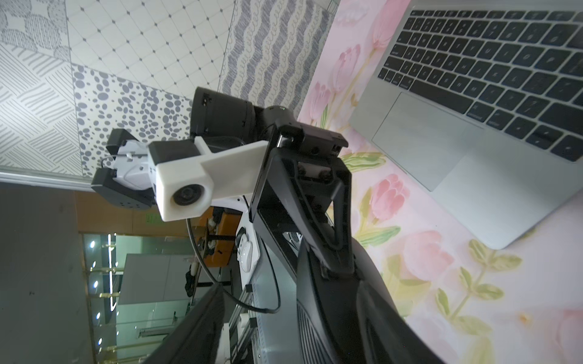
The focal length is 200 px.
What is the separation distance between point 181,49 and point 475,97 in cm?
64.2

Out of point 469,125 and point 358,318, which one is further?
point 469,125

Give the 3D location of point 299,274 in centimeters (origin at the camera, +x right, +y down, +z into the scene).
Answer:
(0.7, 5.3, 12.1)

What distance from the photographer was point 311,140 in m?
0.160

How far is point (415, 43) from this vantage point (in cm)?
31.7

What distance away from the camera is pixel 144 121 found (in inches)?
24.29

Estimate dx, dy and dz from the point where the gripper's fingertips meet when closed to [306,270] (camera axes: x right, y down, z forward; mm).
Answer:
(10, -2, 20)

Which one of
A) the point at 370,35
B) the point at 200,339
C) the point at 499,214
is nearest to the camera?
the point at 200,339

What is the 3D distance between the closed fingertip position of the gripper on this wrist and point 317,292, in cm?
1.6

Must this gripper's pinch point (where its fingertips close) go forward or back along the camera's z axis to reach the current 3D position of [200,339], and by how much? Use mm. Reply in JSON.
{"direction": "back", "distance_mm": 23}

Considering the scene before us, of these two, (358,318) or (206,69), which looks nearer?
(358,318)

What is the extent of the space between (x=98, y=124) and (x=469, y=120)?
0.842 m

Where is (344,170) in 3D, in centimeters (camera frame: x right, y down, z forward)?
(4.5, -0.6, 16.6)

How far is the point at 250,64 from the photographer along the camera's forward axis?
0.618 m

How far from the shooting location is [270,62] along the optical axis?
63.0cm

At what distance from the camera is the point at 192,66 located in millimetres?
579

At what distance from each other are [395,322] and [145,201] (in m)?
0.384

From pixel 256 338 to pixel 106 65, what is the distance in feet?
2.912

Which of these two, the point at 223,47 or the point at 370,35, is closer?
the point at 370,35

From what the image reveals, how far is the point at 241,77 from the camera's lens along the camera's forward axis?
62.9 cm

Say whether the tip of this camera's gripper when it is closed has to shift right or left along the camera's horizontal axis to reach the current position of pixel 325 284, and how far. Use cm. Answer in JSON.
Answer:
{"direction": "right", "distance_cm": 1.9}

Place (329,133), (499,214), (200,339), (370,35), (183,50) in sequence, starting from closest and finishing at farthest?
(200,339) < (329,133) < (499,214) < (370,35) < (183,50)

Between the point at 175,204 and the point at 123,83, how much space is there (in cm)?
61.7

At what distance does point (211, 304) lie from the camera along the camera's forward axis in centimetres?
8.1

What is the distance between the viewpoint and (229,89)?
636 millimetres

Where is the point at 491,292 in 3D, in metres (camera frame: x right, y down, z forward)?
(0.208, 0.111, 0.209)

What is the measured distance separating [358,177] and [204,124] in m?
0.299
